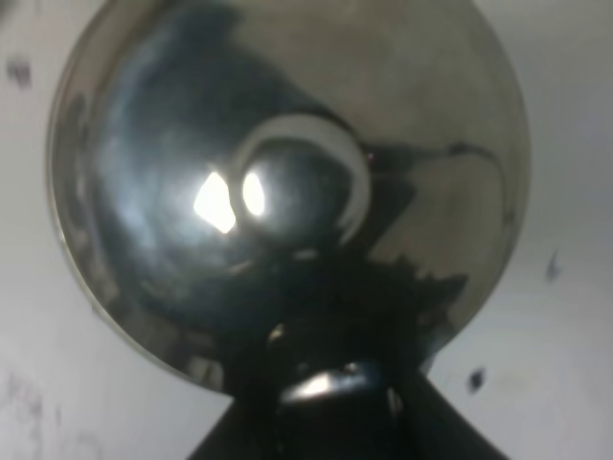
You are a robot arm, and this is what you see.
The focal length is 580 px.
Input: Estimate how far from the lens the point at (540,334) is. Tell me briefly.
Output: Roughly 27.2 centimetres from the viewpoint.
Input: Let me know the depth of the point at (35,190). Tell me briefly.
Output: About 25.1 centimetres.
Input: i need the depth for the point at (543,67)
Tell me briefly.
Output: Depth: 26.9 centimetres.
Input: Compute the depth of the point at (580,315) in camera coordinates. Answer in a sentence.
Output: It's about 27.4 centimetres away.
